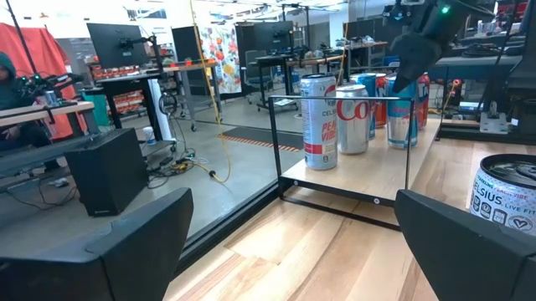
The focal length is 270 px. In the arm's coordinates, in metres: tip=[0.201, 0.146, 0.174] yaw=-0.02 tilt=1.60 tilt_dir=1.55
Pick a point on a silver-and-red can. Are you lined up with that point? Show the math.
Silver-and-red can: at (316, 84)
Going straight down, the gripper lands: below the picture
Error right in the picture ≈ 0.063 m
Error up in the picture ≈ 0.348 m
Picture right, in the arm's axes = (cos(yaw), sin(yaw)) = (cos(-0.02), sin(-0.02)) = (1.000, -0.020)
Picture up, in the arm's axes = (-sin(yaw), cos(yaw)) = (0.020, 1.000)
Move = error right × picture right + error up × picture up = 0.063 × (1.000, -0.020) + 0.348 × (0.020, 1.000) = (0.070, 0.347) m
Target = tip + move = (0.201, 0.146) + (0.070, 0.347) = (0.271, 0.493) m
Distance to move = √(0.070² + 0.347²) = 0.354 m
Lined up (within 0.02 m)? 0.354 ≥ 0.02, so no
